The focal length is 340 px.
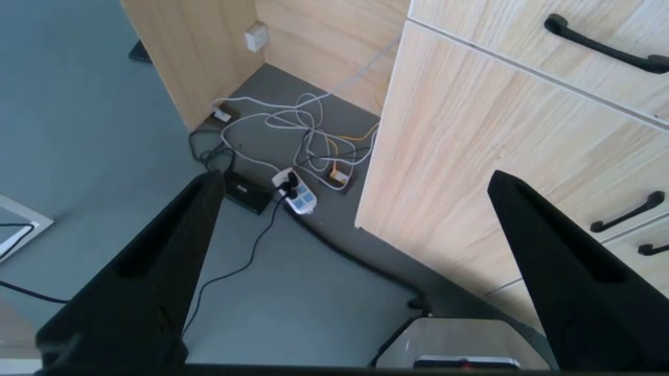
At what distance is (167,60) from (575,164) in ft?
3.214

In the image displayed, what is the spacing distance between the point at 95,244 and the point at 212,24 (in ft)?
2.353

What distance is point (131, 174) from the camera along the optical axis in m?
1.086

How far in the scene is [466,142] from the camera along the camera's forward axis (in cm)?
55.9

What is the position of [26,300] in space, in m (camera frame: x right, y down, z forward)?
(-0.800, 0.279, 0.902)

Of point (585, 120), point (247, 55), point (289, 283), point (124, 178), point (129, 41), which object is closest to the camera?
point (585, 120)

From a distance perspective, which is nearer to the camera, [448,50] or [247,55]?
[448,50]

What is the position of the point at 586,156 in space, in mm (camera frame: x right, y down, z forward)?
(338, -49, 468)

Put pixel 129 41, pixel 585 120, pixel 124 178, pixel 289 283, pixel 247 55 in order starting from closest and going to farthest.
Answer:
pixel 585 120
pixel 289 283
pixel 124 178
pixel 247 55
pixel 129 41

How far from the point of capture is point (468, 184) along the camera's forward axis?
0.631 meters

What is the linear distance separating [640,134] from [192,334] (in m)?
0.975

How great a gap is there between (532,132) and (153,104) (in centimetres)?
118.4

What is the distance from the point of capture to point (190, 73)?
1043 millimetres

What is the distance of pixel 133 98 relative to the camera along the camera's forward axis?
121.7 centimetres

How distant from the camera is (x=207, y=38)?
1.027 m

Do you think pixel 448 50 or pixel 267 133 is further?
pixel 267 133

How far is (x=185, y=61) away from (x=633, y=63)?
3.324 feet

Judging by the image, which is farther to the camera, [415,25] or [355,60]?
[355,60]

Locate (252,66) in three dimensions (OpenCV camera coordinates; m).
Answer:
(-0.297, -0.453, 1.249)

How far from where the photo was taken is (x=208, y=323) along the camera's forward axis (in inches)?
35.82

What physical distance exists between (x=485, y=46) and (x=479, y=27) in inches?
1.00

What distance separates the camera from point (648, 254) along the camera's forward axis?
0.529 m

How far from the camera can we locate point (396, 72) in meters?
0.524
